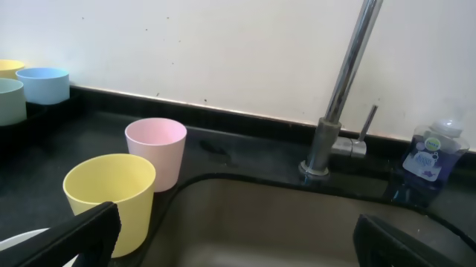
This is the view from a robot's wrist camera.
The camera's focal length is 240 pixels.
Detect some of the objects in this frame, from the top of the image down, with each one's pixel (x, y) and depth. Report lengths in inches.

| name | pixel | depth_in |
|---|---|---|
| blue cup | [42, 85] | 16.3 |
| black tray | [41, 121] | 15.8 |
| pink cup | [160, 141] | 13.7 |
| metal faucet | [326, 141] | 15.5 |
| soap bottle | [434, 150] | 16.1 |
| yellow cup | [126, 180] | 10.6 |
| sink | [224, 221] | 13.8 |

